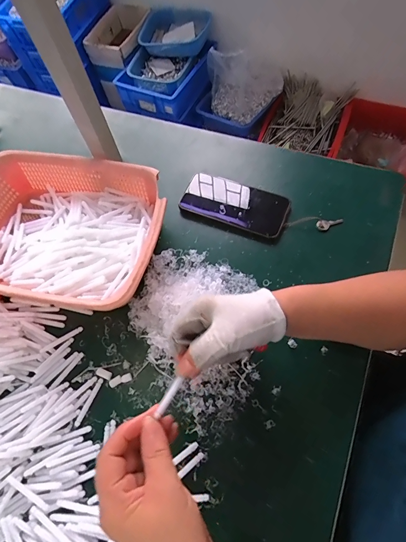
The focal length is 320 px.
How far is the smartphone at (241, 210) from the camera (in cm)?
48.2
